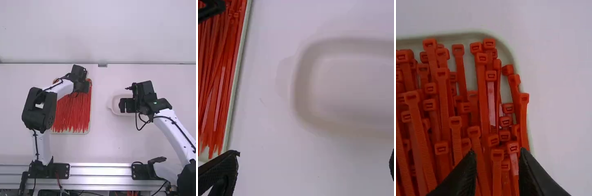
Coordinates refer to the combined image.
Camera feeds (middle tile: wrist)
<question>Is the gripper's aim off the white dish at (362, 90) by no more than 0.05 metres?</question>
<answer>No.</answer>
<question>What's the forward offset of the white dish at (362, 90) from the fingertips along the tool axis (metres)?</question>
<answer>0.157 metres.</answer>
